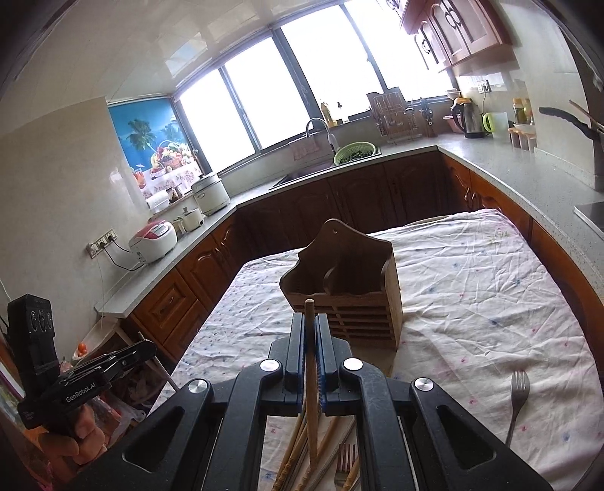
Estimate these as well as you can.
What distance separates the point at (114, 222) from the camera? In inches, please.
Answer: 47.1
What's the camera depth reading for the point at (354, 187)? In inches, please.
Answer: 53.2
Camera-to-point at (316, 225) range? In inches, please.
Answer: 62.0
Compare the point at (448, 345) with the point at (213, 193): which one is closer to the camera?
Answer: point at (448, 345)
